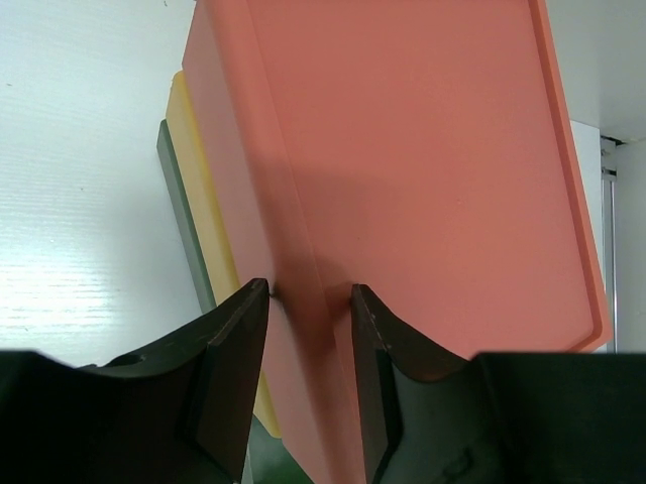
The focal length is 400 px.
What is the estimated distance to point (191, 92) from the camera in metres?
0.18

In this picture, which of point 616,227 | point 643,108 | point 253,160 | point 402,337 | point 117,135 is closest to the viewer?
point 402,337

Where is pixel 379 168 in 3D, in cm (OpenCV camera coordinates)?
(2.3, -3.2, 16.4)

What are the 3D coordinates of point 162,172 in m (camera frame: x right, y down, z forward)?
(-0.133, -0.060, 0.326)

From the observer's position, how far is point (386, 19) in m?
0.17

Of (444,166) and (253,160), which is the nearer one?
(253,160)

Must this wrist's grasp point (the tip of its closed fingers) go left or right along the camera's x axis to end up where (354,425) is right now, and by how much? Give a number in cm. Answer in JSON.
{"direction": "right", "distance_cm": 1.8}

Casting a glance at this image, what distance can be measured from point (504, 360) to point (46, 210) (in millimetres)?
336

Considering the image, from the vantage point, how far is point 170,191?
1.051ft

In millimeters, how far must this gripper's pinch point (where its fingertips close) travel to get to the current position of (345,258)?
20

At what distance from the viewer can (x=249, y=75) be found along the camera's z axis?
5.41 inches

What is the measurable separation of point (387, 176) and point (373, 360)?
9.9 centimetres

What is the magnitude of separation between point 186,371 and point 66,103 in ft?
1.03

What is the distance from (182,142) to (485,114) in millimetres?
162

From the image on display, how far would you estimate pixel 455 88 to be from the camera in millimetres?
184

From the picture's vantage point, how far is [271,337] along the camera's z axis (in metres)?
0.17

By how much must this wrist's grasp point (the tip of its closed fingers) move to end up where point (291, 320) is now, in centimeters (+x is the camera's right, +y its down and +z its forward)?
(-0.6, 1.1, -0.4)

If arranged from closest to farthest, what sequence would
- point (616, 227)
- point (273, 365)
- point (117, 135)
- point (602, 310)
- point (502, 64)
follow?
point (273, 365)
point (502, 64)
point (602, 310)
point (117, 135)
point (616, 227)

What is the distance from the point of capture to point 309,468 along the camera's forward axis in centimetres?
16.9

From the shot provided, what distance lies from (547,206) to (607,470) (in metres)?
0.21

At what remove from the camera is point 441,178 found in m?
0.18

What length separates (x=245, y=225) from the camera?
0.16 m

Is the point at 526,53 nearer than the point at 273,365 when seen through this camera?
No

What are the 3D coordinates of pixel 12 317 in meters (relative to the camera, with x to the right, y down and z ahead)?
(-0.218, 0.050, 0.275)

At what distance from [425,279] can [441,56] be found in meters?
0.10

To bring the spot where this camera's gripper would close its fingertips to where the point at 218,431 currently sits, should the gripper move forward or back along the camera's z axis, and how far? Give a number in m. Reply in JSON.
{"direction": "back", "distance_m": 0.065}

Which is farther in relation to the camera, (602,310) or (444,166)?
(602,310)
